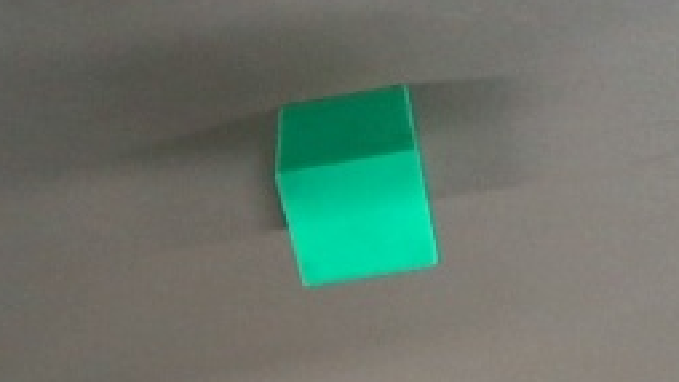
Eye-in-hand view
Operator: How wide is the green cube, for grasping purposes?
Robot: About 3.6cm.
